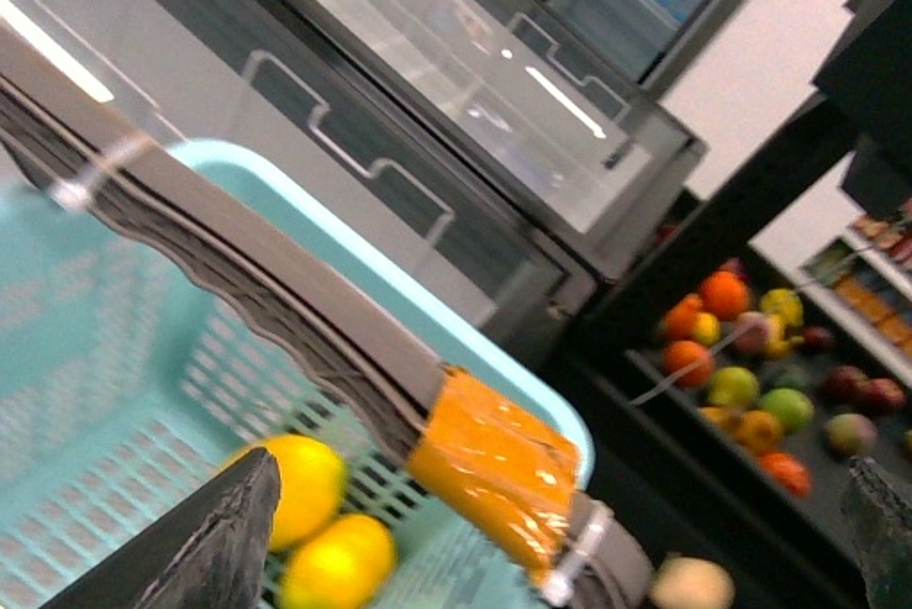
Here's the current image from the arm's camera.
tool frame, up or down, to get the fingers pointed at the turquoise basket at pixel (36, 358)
down
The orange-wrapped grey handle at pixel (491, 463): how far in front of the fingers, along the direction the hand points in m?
0.072 metres
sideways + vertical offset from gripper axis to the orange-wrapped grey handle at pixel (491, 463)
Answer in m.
left: 0.011 metres; down: 0.058 metres
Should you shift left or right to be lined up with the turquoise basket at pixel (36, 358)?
left
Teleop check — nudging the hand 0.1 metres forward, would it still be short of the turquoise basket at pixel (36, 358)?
yep
